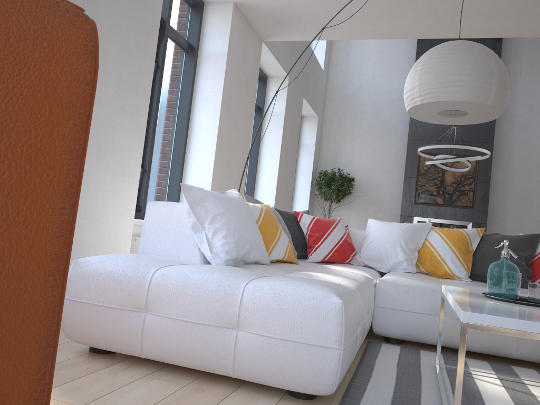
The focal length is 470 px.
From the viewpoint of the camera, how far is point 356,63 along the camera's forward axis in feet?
31.7

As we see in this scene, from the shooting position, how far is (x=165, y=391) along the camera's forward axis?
172cm

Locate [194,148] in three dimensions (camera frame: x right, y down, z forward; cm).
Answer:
(-80, -57, 493)

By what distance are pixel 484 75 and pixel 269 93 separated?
4.90 meters

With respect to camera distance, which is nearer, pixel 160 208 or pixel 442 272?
pixel 160 208

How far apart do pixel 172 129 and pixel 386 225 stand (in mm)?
2460

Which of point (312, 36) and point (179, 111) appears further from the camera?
point (312, 36)

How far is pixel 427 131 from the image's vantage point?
8816 mm

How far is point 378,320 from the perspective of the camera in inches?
116

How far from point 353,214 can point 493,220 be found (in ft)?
8.47

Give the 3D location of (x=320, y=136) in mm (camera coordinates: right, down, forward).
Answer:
(1044, -1361, 9693)

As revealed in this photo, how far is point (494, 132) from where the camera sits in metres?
8.77

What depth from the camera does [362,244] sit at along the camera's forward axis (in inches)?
154

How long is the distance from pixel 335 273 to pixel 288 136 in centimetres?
494

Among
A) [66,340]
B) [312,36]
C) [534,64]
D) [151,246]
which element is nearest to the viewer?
[66,340]

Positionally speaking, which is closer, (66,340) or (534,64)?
(66,340)

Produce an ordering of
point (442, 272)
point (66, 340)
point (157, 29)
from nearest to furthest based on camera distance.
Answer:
1. point (66, 340)
2. point (442, 272)
3. point (157, 29)

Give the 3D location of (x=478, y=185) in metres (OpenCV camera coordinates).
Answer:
(3.77, -0.30, 8.47)

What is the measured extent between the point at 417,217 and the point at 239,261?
6.88m

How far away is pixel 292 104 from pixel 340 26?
7.51 feet

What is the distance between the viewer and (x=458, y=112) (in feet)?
10.2

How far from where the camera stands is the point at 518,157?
8.61 metres

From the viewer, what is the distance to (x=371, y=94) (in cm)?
952
